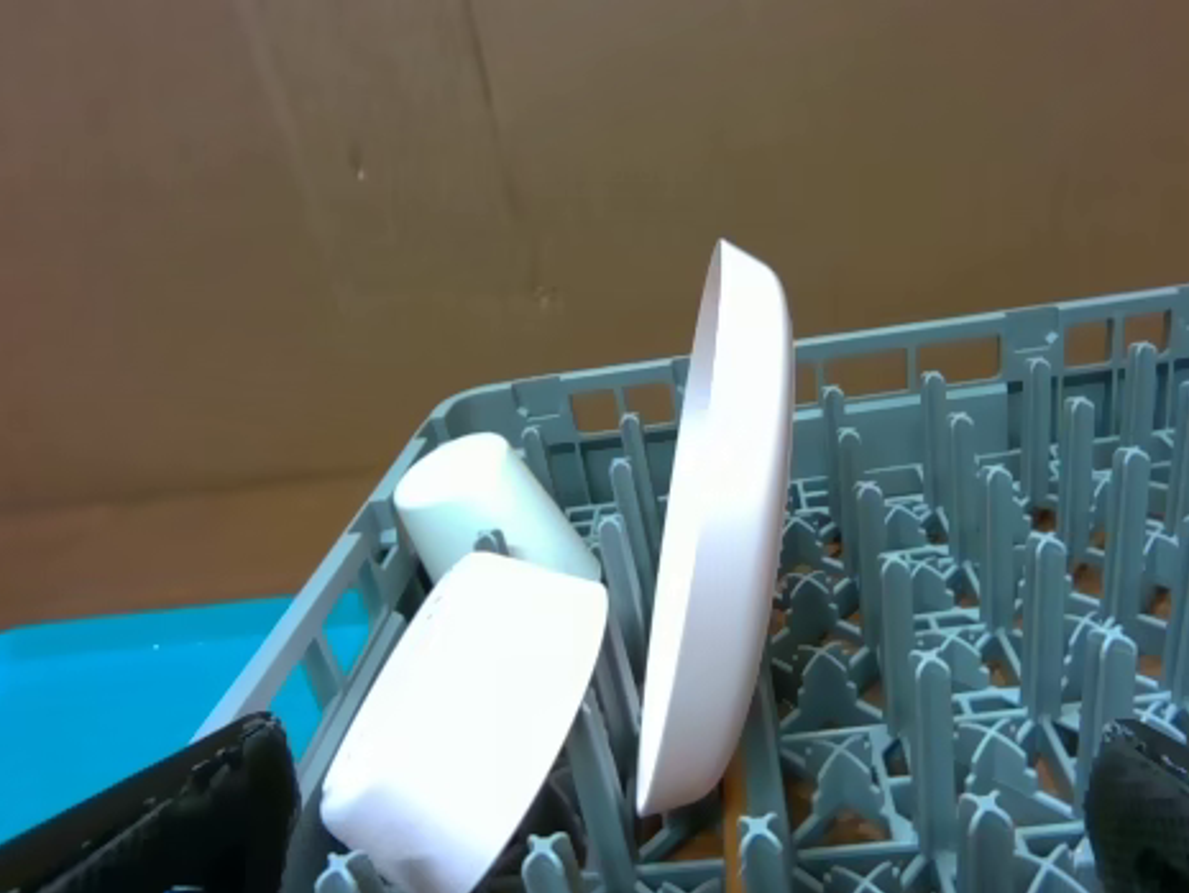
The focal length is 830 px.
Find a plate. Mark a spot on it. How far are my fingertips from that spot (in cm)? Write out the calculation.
Where the fingertips would meet: at (686, 762), depth ~ 9.5 cm
Plate: at (727, 497), depth ~ 19.9 cm
Forward = object depth - fingertip depth = 19.9 - 9.5 = 10.4 cm
Right of the fingertips ~ 0.9 cm
Down from the fingertips ~ -2.5 cm
Distance = sqrt(forward**2 + right**2 + down**2) = sqrt(10.4**2 + 0.9**2 + (-2.5)**2) = 10.7 cm
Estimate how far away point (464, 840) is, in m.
0.228
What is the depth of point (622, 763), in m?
0.316
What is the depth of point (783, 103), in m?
0.523
